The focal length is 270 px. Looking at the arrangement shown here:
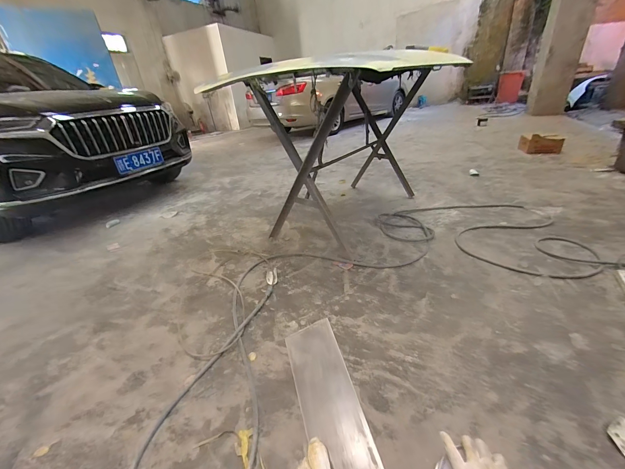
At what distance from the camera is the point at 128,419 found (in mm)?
892

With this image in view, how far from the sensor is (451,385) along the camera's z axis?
895 mm

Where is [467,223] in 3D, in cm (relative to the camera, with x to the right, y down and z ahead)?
(100.1, -6.9, 175.1)

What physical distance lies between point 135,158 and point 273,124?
155.0 centimetres

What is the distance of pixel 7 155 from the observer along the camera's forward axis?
1.772 metres

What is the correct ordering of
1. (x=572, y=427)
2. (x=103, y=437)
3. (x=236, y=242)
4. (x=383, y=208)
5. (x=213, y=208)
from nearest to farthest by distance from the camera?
1. (x=572, y=427)
2. (x=103, y=437)
3. (x=236, y=242)
4. (x=383, y=208)
5. (x=213, y=208)

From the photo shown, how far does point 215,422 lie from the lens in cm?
86.8

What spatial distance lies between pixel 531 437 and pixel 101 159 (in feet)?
9.411

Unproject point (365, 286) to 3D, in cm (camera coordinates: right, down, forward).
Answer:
(26.5, 26.0, 135.4)

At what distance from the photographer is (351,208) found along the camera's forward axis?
2.177m

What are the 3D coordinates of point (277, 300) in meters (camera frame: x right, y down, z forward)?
(-0.169, 0.320, 1.312)

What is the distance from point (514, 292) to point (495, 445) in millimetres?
763

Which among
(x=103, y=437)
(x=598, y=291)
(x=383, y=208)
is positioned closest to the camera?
(x=103, y=437)

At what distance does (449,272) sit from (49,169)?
2.709m

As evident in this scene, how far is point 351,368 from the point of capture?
0.987 m

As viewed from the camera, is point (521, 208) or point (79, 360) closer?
point (79, 360)

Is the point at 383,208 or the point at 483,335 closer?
the point at 483,335

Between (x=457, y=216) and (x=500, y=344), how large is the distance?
1053mm

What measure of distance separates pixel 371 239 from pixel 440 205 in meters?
0.669

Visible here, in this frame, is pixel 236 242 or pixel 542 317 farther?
pixel 236 242

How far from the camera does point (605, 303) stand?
1.153 meters

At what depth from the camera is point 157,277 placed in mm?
1568

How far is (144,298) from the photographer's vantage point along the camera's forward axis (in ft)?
4.710
